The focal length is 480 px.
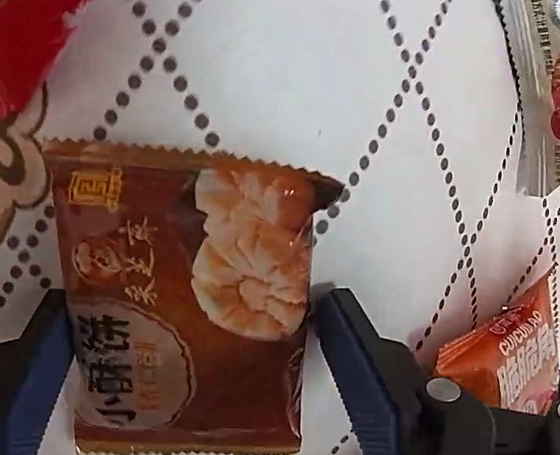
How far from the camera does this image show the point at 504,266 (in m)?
0.182

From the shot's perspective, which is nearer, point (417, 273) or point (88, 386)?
point (88, 386)

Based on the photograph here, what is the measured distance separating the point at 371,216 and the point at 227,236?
2.07 inches

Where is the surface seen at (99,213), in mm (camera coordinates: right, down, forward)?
(-37, -2, 94)

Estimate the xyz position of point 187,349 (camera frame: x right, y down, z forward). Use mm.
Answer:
(-21, 29, 107)

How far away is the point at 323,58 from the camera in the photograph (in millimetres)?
119

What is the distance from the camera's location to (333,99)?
4.85 inches

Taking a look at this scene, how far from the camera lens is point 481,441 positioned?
68mm

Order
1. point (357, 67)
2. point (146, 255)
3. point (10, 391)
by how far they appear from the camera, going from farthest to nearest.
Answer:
point (357, 67) → point (146, 255) → point (10, 391)

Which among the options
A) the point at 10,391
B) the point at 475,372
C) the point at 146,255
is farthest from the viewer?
the point at 475,372

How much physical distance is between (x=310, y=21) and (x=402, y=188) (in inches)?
2.25

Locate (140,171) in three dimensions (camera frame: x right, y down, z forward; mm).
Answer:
(-29, -11, 94)

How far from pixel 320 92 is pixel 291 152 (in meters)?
0.018

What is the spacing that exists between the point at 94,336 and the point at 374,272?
0.084 m

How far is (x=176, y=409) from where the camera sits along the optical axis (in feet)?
0.364

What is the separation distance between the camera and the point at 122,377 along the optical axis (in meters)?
0.105

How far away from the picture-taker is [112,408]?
0.107 m

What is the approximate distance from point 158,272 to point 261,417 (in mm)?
48

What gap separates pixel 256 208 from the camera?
103 mm

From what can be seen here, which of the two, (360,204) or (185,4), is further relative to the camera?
(360,204)

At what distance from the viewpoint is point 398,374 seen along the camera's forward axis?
0.289 feet

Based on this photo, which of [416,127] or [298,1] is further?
[416,127]

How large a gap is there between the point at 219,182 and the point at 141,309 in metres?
0.033
